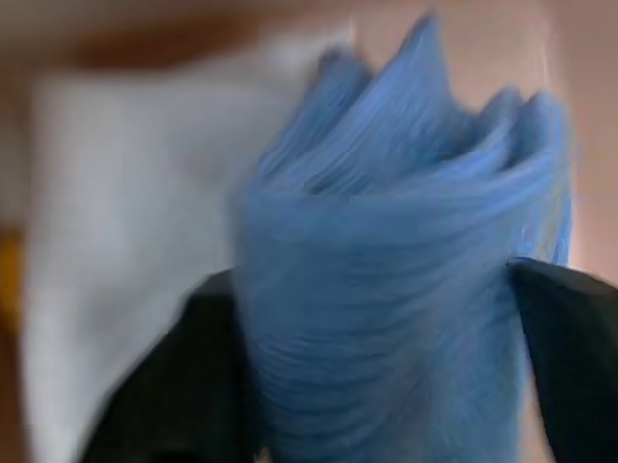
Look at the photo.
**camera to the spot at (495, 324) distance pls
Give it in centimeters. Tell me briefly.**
9.3 cm, roughly.

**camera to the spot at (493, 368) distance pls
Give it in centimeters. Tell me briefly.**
9.4 cm, roughly.

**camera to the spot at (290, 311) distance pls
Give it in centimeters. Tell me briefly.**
6.9 cm, roughly.

